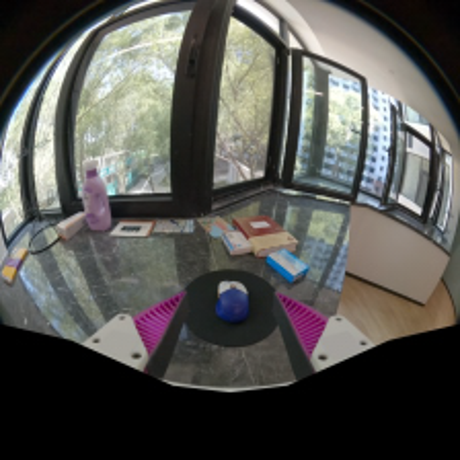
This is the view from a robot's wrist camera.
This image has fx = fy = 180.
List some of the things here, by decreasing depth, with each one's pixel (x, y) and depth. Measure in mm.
- reddish-brown book: [251, 226], 624 mm
- white framed card: [124, 228], 594 mm
- white small box: [235, 241], 554 mm
- purple plastic bottle: [97, 208], 528 mm
- beige book: [263, 245], 527 mm
- blue box: [282, 261], 470 mm
- blue and white mouse: [233, 296], 326 mm
- round black mat: [202, 319], 323 mm

